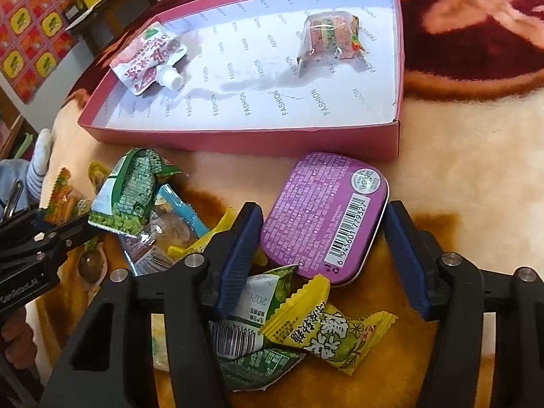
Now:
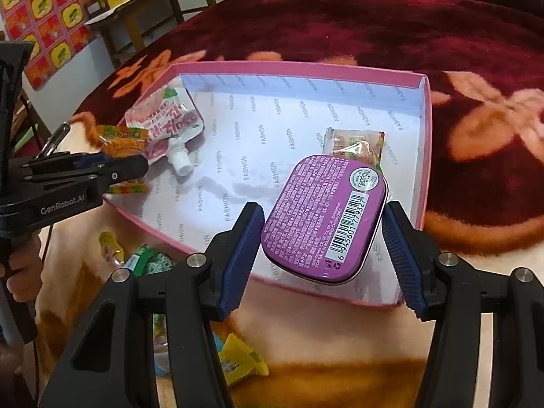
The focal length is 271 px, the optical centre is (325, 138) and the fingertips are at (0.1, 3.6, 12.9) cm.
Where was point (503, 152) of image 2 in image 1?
[479, 27]
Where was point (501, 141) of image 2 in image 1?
[475, 19]
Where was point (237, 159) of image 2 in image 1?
[223, 66]
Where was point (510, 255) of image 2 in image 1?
[507, 99]
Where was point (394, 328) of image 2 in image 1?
[399, 178]
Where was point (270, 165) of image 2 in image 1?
[255, 62]
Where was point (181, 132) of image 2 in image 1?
[168, 58]
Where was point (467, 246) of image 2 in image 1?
[459, 95]
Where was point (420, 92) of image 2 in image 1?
out of view
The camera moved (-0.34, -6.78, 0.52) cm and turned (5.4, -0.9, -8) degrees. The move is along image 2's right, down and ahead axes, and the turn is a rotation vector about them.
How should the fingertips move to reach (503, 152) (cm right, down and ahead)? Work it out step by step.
In image 1: (479, 27)
Lens distortion: too large to triangulate
Depth: about 18.6 cm
Right of the camera: about 14.6 cm
Down from the camera: about 1.1 cm
Offset = (right, down, depth) - fingertips = (14.6, 1.1, 18.6) - (0.1, 3.6, 12.9) = (14.5, -2.5, 5.7) cm
Is that point where the fingertips would close? no
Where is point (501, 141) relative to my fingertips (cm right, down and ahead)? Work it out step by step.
In image 1: (475, 19)
Lens distortion: too large to triangulate
Depth: about 19.3 cm
Right of the camera: about 14.9 cm
Down from the camera: about 0.2 cm
Offset = (right, down, depth) - fingertips = (14.9, 0.2, 19.3) - (0.1, 3.6, 12.9) = (14.8, -3.4, 6.4) cm
Is that point where the fingertips would close? no
